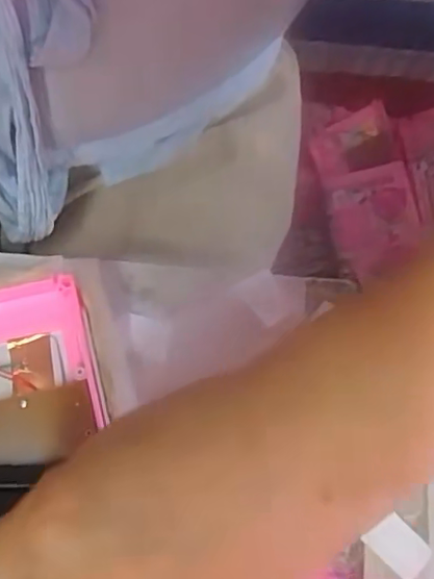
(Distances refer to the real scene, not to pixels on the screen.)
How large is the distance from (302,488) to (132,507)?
0.152ft

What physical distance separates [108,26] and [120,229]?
16.5 cm

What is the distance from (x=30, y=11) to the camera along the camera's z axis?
0.228 metres

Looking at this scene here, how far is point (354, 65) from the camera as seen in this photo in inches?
40.44

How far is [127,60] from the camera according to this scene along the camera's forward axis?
10.02 inches

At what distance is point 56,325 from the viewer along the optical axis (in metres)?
0.282

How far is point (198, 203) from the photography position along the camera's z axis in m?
0.392

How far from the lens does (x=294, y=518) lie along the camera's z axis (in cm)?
16.4

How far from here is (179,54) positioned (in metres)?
0.264

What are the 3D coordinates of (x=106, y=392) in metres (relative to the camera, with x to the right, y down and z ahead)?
(-0.050, 0.046, 0.268)

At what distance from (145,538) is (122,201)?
0.274 metres

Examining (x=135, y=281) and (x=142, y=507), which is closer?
(x=142, y=507)

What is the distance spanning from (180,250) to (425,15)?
464 millimetres

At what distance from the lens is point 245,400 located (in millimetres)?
177

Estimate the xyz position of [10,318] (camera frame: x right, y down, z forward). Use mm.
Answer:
(-97, 14, 279)

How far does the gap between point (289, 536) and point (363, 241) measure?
868 millimetres

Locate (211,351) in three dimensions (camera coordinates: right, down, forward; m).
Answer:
(-0.004, 0.033, 0.321)

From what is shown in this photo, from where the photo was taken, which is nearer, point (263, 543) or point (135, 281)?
point (263, 543)

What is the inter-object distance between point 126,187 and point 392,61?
2.463ft

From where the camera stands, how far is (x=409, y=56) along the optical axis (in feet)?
3.259
